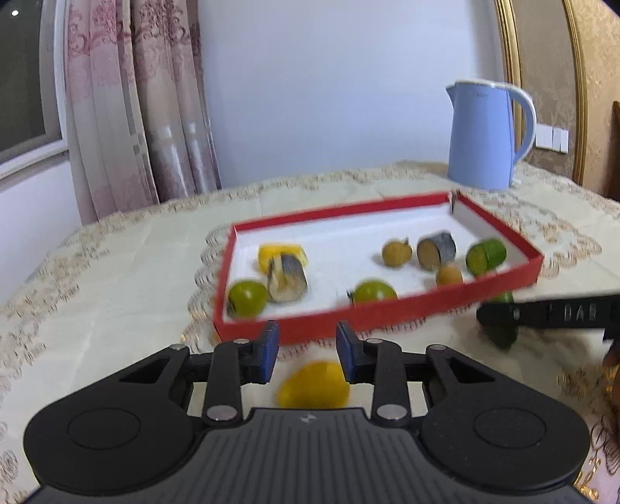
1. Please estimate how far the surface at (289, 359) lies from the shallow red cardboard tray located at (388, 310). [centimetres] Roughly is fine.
A string stretched from the surface at (289, 359) to the shallow red cardboard tray located at (388, 310) would measure 8 centimetres.
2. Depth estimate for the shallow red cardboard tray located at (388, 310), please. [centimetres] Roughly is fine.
The range from the camera to the shallow red cardboard tray located at (388, 310) is 21 centimetres.
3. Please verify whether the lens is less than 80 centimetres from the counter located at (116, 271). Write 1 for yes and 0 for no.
1
